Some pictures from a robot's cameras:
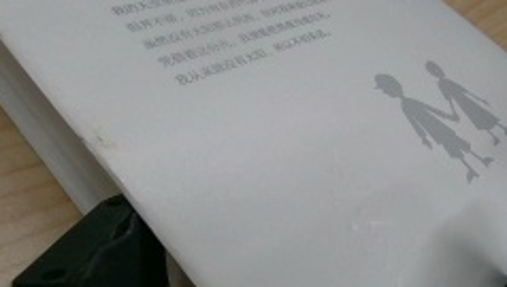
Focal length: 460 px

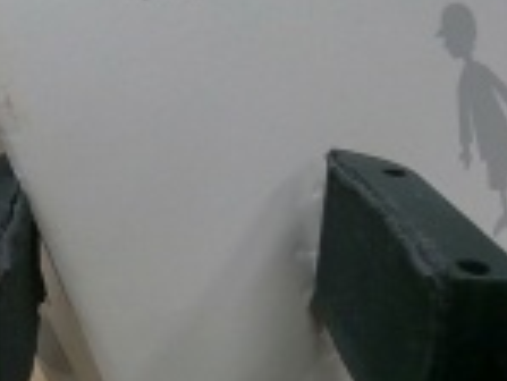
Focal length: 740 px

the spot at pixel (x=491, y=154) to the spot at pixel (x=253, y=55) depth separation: 28 mm.
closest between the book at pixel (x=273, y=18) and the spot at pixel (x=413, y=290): The spot at pixel (x=413, y=290).
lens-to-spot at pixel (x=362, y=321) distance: 87 mm.
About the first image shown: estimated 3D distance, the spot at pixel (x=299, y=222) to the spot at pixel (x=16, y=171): 82 mm.
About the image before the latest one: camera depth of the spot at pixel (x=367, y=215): 92 mm.
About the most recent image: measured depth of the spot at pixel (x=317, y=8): 102 mm.
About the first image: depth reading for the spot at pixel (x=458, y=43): 156 mm.
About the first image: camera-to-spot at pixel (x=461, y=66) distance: 144 mm.
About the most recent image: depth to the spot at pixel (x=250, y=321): 95 mm.
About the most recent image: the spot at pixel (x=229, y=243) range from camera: 93 mm.
